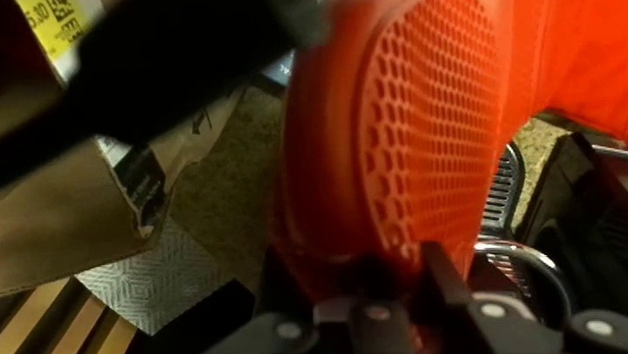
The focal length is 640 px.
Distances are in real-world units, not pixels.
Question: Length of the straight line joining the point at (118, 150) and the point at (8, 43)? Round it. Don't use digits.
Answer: seventeen centimetres

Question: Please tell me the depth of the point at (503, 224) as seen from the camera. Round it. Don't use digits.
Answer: fifty-two centimetres

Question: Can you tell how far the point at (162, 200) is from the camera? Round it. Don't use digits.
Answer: thirty-one centimetres

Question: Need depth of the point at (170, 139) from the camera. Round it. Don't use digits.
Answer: thirty-two centimetres

